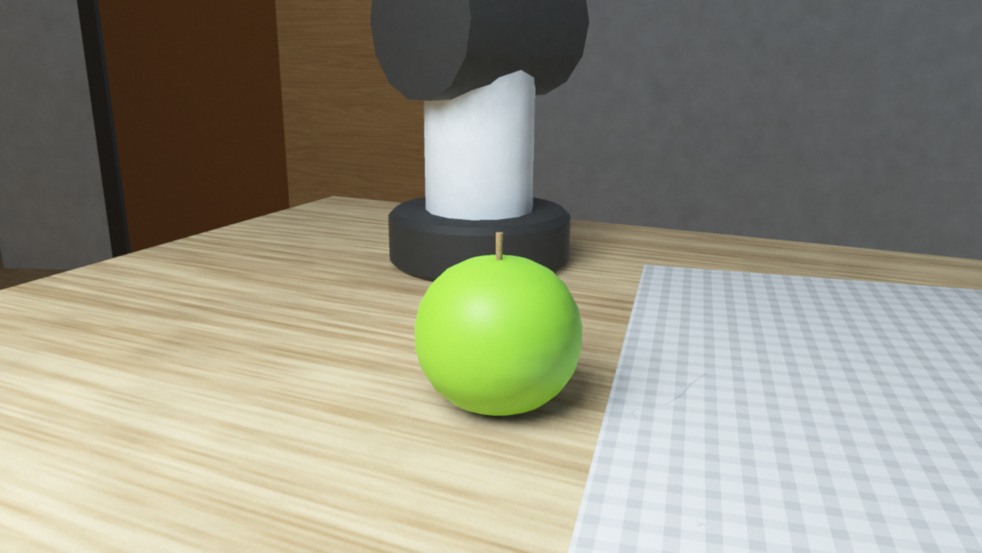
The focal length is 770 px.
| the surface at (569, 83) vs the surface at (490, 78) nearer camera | the surface at (490, 78) |
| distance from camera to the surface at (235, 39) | 167.0 centimetres |
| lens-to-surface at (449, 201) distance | 46.1 centimetres |
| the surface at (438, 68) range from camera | 42.3 centimetres |
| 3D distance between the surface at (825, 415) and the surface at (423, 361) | 15.5 centimetres |
